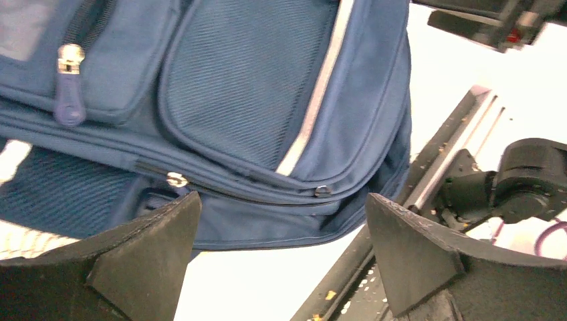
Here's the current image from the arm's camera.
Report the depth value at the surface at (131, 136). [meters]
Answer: 0.192m
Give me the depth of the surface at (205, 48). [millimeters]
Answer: 198mm
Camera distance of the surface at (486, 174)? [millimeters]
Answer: 374mm
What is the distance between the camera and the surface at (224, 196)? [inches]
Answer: 8.8in
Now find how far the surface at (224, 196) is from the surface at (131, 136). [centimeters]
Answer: 7.8cm
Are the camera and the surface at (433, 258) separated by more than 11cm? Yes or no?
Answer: No
